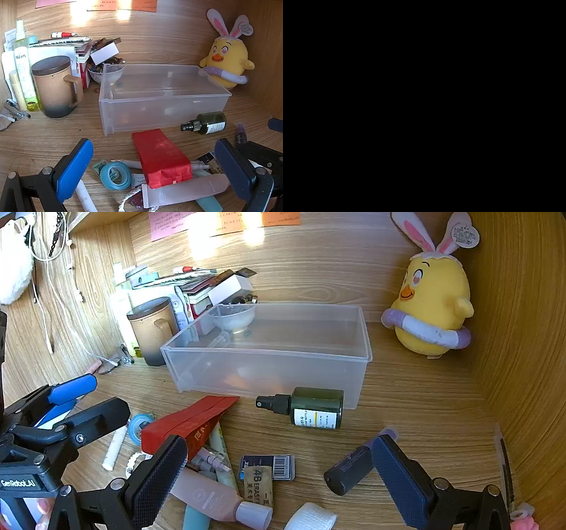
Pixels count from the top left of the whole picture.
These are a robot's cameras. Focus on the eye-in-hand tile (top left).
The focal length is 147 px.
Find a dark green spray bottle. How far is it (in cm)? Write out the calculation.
Pixel: (209, 122)
Edges: (201, 113), (205, 134)
Size in pixels = √((205 − 201)² + (134 − 113)²) = 21 px
Real size ≈ 4.0 cm
Depth = focal length × real size / size in pixels = 147 × 4.0 / 21 = 28.0 cm
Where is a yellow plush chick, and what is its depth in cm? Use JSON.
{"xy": [226, 58], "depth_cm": 39.6}
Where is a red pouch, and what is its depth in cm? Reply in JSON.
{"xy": [161, 158], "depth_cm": 17.2}
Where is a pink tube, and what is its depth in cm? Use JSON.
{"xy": [185, 189], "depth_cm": 15.5}
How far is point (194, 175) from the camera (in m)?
0.185
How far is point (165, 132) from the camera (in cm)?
27.4
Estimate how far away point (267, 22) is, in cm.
31.0
